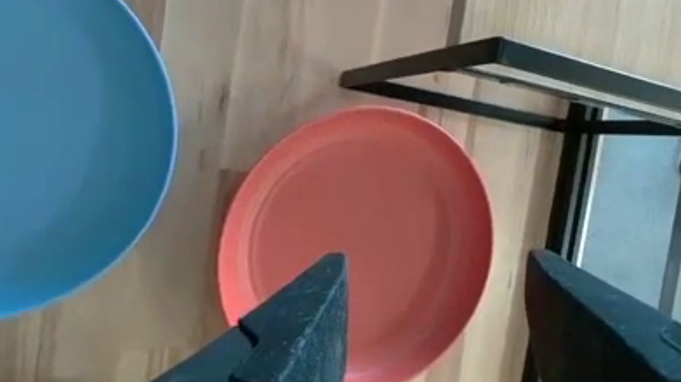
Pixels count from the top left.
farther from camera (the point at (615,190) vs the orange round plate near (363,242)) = the point at (615,190)
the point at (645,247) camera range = 170.4 cm
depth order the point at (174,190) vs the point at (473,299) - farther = the point at (473,299)
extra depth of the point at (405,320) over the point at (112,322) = 6.0 cm
